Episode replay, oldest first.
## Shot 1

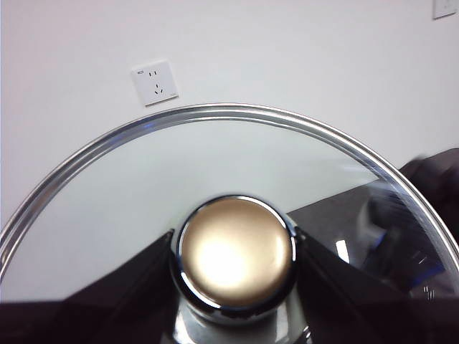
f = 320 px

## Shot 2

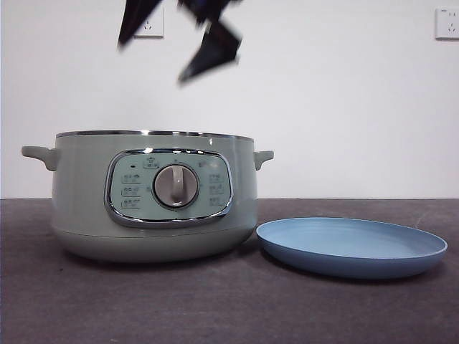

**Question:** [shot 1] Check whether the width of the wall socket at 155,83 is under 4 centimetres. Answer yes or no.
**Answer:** No.

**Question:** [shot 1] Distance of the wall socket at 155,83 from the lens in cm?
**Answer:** About 69.2 centimetres.

